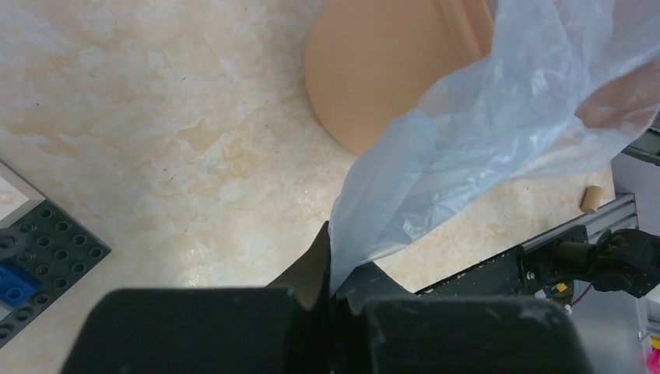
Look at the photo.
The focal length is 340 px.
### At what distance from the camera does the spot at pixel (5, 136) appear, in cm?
26.5 cm or so.

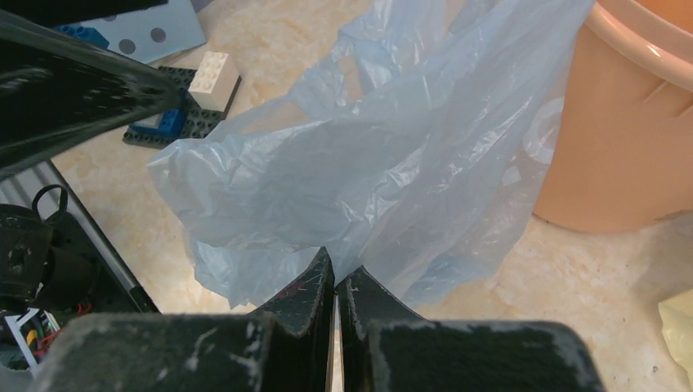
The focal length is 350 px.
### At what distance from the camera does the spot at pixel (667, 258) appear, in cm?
34.8 cm or so.

